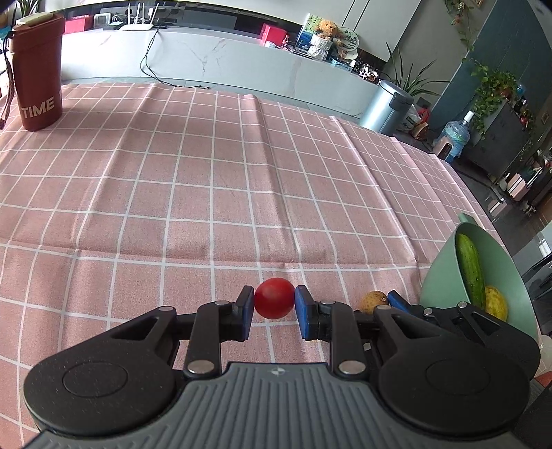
Which is at less depth: the red tomato located at column 275, row 297 or the cucumber located at column 470, row 267? red tomato
How far away from the viewer does the bowl located at column 445, row 272 sit (mm)? No need to be exact. 186
camera to the spot at column 274, row 121 distance pls
I need it in mm. No need to be exact. 375
Find the distance between the bowl located at column 445, row 272 and the red tomato located at column 275, row 297. I need it in mm. No need to be exact. 151
Hey, which is nearer the camera, the spot at column 252, row 32 or the pink checked tablecloth located at column 206, row 193? pink checked tablecloth located at column 206, row 193
When you look at this photo, can you tell me which of the two, the spot at column 77, row 164 or the spot at column 167, row 80, is positioned farther away from the camera that took it? spot at column 167, row 80
